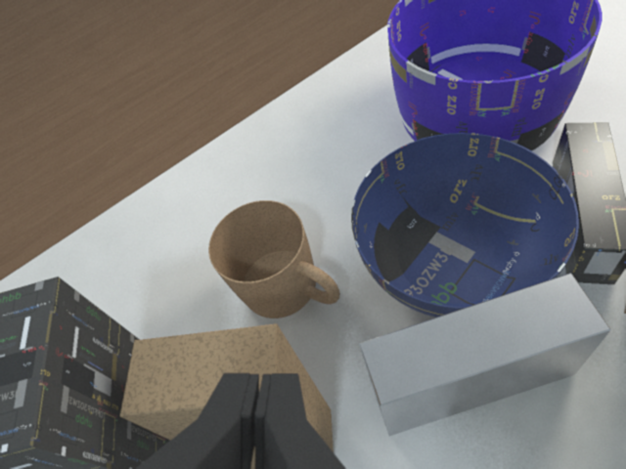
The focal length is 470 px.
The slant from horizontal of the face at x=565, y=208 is 84 deg.
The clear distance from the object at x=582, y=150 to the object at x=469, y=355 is 4.4 cm.
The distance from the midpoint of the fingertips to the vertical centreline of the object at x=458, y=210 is 20.3 cm.
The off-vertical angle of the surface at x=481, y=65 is 90 deg.
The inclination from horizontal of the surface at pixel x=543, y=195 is 71 deg.
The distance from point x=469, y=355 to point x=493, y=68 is 37.3 cm.
